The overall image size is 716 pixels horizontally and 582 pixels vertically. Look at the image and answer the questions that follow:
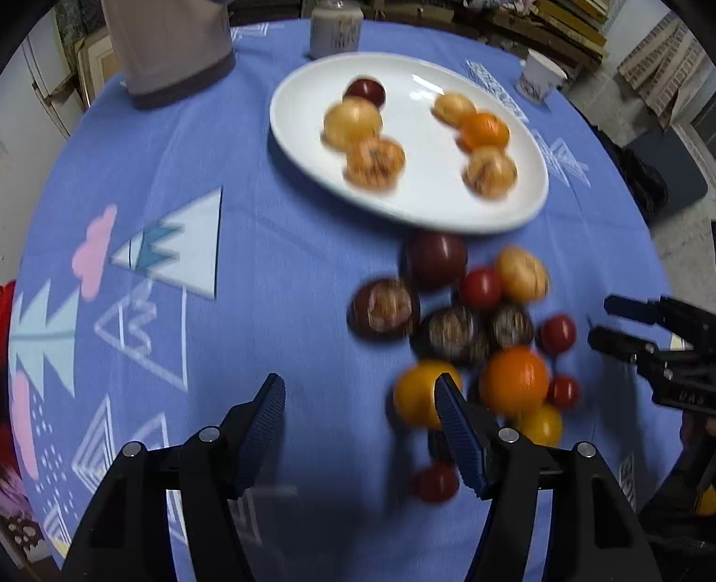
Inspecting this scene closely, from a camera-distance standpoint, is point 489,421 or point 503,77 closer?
point 489,421

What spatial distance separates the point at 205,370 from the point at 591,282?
341 millimetres

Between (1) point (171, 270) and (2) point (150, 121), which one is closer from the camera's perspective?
(1) point (171, 270)

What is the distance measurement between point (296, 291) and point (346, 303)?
0.033m

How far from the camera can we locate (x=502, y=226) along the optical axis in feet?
0.568

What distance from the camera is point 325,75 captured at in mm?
233

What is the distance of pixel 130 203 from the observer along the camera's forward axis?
0.186 m

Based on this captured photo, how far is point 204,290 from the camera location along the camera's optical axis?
0.559ft

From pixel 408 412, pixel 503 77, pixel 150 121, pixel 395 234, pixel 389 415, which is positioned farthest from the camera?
pixel 503 77

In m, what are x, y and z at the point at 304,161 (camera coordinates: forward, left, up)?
(0.170, 0.034, 0.084)

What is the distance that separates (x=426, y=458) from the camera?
15.1 centimetres

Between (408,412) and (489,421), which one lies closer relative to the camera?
(489,421)

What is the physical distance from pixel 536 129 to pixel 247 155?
37.3 centimetres

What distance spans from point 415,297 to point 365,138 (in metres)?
0.116

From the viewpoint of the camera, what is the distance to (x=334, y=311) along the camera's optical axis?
177 millimetres

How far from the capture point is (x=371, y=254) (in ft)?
0.634

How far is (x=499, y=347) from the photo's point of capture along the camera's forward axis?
16.3cm

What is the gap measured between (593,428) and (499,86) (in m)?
0.481

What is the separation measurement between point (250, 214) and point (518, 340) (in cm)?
20.5

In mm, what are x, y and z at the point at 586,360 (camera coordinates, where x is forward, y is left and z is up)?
(189, -204, -59)

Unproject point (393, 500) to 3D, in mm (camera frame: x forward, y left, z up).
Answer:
(140, -21, -127)

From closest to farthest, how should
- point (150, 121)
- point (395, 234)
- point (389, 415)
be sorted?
point (389, 415), point (395, 234), point (150, 121)

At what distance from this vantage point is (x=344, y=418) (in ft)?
0.510
